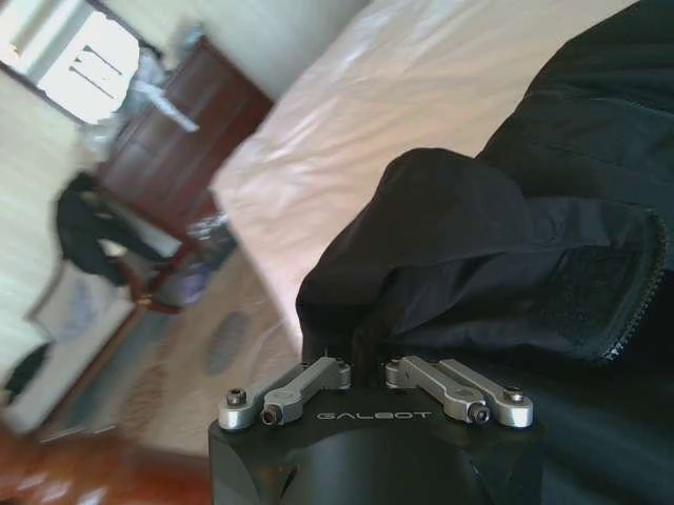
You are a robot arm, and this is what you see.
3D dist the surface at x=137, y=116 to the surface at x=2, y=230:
133 cm
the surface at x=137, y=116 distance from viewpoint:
249 cm
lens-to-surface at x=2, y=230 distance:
283 cm
